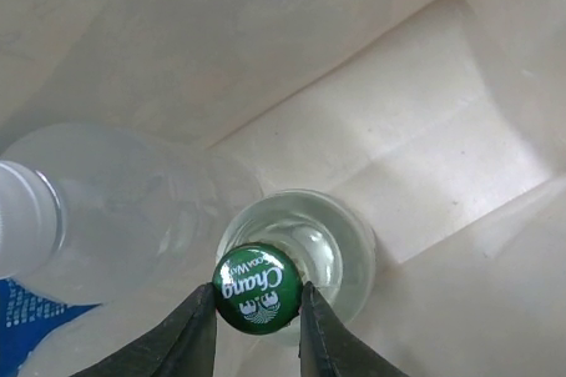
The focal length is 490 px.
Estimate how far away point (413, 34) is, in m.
0.279
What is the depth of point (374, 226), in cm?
29.9
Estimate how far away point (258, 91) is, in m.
0.272
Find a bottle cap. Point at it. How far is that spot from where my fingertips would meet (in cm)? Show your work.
Where the fingertips would meet: at (257, 296), depth ≈ 14.9 cm
Bottle cap: at (256, 279), depth ≈ 14.2 cm
Forward = object depth − fingertip depth = 14.2 − 14.9 = -0.7 cm
Right of the fingertips ≈ 0.0 cm
Down from the fingertips ≈ -0.6 cm
Distance = √(forward² + right² + down²) = √((-0.7)² + 0.0² + (-0.6)²) = 0.9 cm
